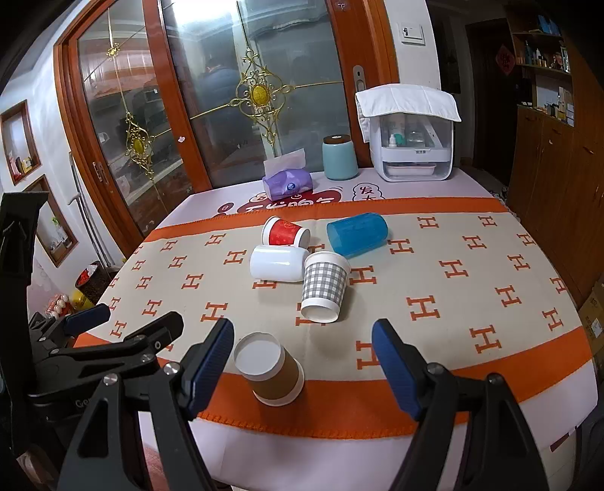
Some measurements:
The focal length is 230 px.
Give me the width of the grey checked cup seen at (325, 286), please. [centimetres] The grey checked cup seen at (325, 286) is approximately 6.1 centimetres in width.
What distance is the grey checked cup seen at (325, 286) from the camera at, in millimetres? In camera coordinates, the grey checked cup seen at (325, 286) has a depth of 310 millimetres.
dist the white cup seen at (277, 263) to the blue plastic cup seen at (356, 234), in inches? Measured in 3D, the distance from the white cup seen at (277, 263) to the blue plastic cup seen at (356, 234) is 5.8 inches.
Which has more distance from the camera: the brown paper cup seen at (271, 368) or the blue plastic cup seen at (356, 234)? Of the blue plastic cup seen at (356, 234) and the brown paper cup seen at (271, 368), the camera is farther from the blue plastic cup.
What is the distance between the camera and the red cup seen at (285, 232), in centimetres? The depth of the red cup seen at (285, 232) is 43.4 centimetres.
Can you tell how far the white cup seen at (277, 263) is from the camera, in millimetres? The white cup seen at (277, 263) has a depth from the camera of 384 millimetres.
